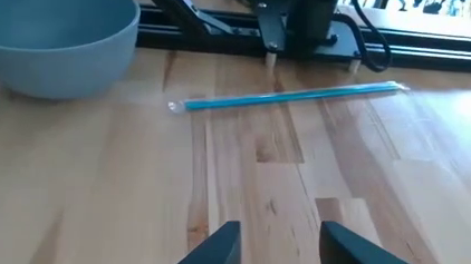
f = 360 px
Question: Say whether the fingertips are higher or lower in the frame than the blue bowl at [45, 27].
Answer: Lower

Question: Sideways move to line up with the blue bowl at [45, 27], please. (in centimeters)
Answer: Left by 22 cm

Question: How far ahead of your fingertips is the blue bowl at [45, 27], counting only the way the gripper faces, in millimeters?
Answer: Approximately 291 mm

